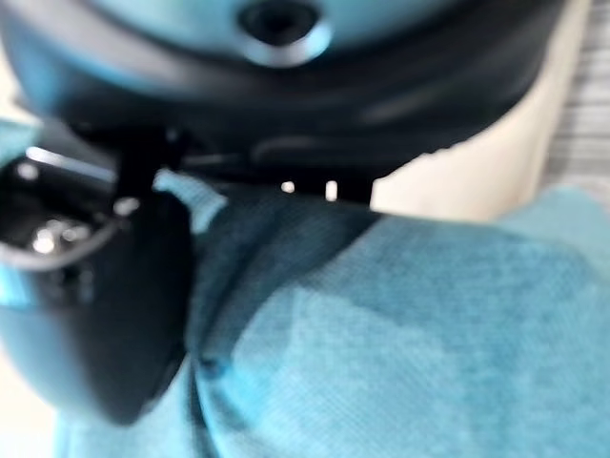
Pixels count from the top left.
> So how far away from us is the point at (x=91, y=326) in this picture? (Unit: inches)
2.5 in
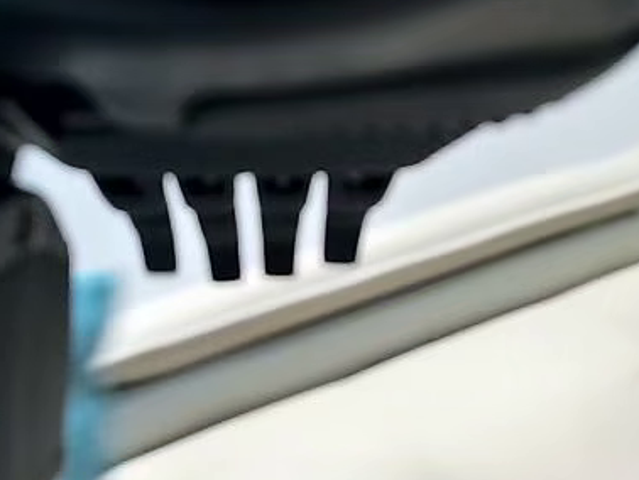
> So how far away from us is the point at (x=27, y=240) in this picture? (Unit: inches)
2.7 in
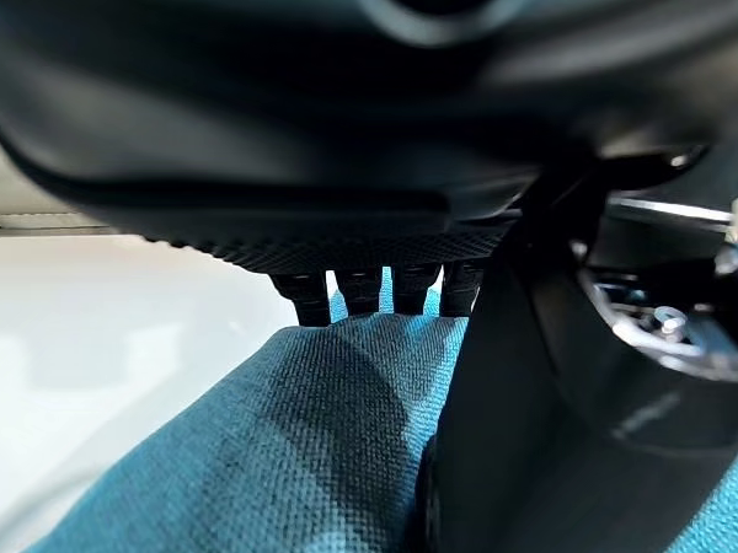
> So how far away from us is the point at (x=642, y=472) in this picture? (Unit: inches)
1.9 in
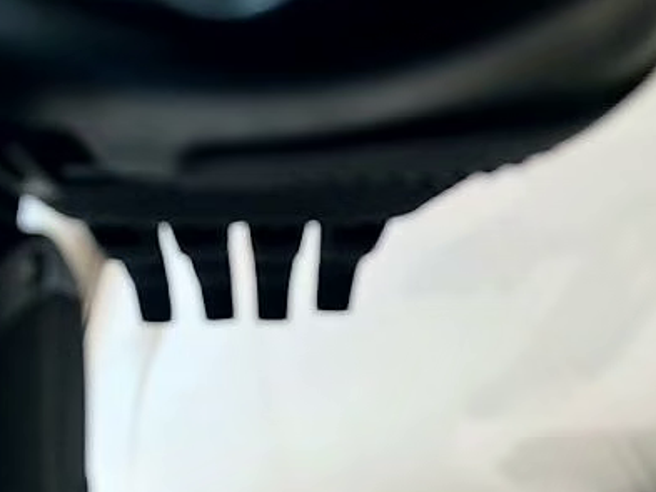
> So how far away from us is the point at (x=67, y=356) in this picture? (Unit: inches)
2.8 in
